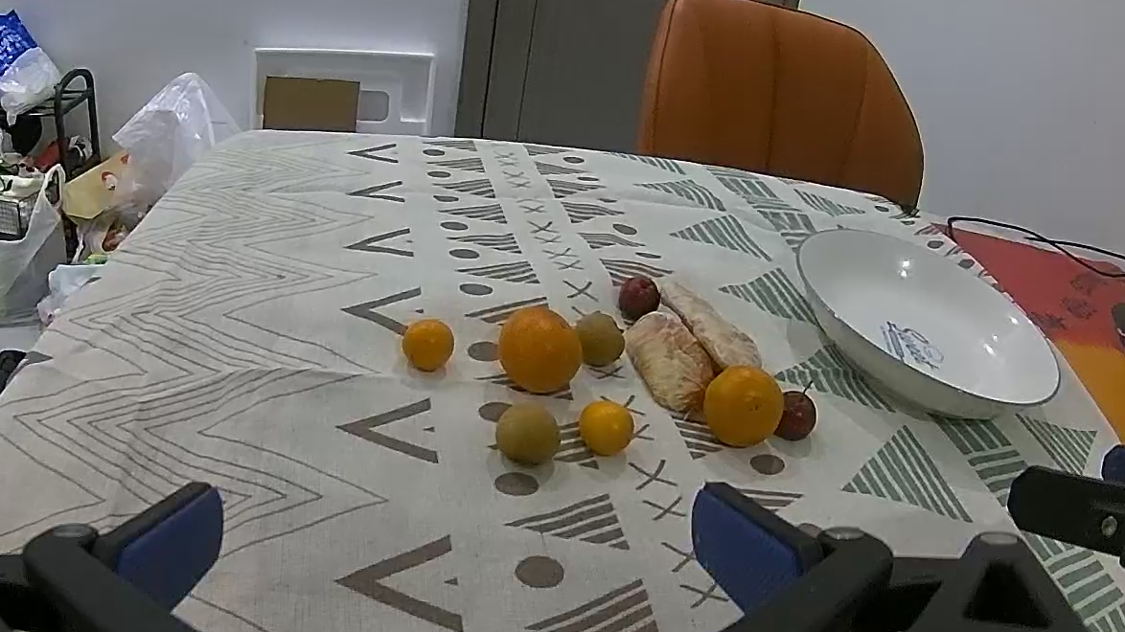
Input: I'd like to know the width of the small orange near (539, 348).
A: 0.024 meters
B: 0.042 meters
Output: B
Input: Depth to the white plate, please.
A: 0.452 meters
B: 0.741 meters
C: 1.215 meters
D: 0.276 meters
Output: A
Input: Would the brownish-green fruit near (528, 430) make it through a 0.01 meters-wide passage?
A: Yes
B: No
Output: B
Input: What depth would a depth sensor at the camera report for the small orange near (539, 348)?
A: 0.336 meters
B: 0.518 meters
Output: A
